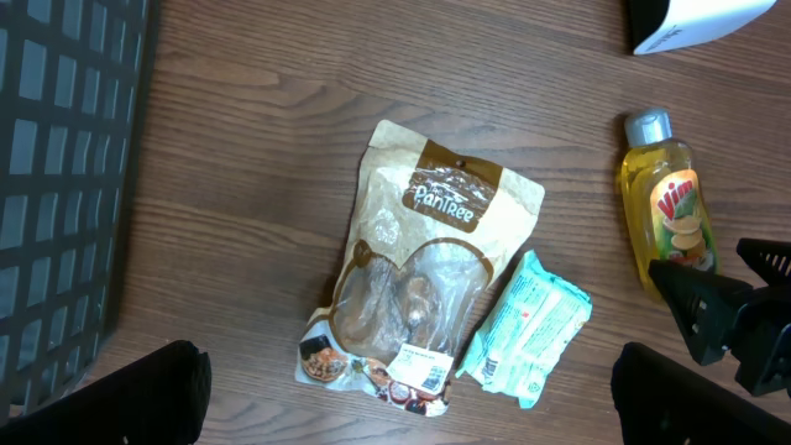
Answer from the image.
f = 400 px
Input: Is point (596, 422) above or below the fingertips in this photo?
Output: below
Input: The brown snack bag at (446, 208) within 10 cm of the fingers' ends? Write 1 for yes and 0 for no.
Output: 0
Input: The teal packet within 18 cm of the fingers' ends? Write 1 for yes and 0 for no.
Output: 0
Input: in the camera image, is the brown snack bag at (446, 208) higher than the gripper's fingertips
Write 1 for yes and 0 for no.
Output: 1
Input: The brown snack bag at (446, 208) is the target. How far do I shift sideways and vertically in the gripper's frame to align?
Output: 4.1 cm to the right, 6.4 cm down
